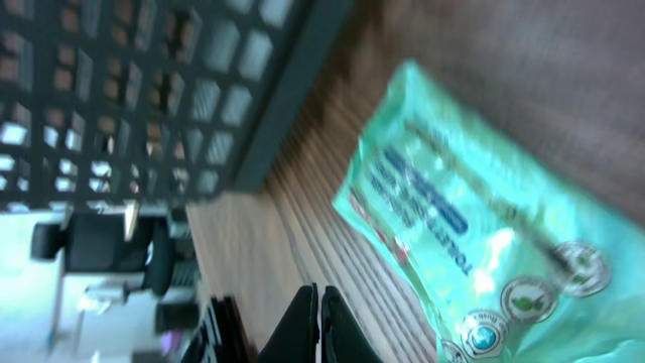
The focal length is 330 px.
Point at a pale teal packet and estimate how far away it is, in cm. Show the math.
Location: (518, 257)
Edge pixels: (436, 331), (551, 173)
Size in the image = √((551 − 436)² + (331 − 173)²) = 195 px
Actual size ≈ 6.0 cm
Distance from the camera = focal length × actual size ÷ size in the image = 330 × 6.0 ÷ 195 = 10.2 cm
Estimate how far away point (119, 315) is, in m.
2.658
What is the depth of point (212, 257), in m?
0.380
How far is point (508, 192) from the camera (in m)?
0.100
